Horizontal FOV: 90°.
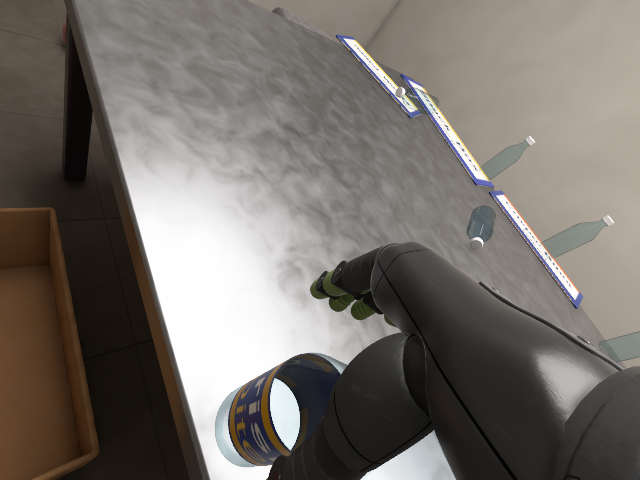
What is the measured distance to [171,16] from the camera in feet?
2.13

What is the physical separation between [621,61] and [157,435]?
2710 millimetres

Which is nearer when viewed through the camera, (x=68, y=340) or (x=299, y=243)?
(x=299, y=243)

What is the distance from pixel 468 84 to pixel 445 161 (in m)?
1.57

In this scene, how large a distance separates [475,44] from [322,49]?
1.80 meters

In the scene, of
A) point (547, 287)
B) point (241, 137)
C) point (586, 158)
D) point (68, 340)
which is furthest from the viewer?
point (586, 158)

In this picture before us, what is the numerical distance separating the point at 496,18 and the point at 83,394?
2.87 meters

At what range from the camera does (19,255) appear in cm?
83.2

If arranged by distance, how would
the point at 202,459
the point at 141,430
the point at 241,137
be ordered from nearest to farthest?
1. the point at 202,459
2. the point at 241,137
3. the point at 141,430

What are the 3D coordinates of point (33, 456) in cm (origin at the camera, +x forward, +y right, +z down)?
(71.1, -63.9, 48.3)

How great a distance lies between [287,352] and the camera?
40.1 centimetres

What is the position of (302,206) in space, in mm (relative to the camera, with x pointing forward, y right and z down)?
(567, -31, -59)

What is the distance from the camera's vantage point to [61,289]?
714mm

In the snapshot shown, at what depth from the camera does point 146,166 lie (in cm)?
42.8

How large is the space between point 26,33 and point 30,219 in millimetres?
1103

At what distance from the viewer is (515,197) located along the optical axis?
2167 mm

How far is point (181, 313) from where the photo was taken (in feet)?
1.16

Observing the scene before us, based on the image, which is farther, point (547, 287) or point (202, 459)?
point (547, 287)

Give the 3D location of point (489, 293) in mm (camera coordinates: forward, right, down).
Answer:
(98, 52, 17)

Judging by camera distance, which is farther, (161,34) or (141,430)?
(141,430)

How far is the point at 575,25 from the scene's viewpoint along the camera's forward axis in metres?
1.86

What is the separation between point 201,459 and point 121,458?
72.0 cm

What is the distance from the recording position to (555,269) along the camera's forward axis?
117.1 cm
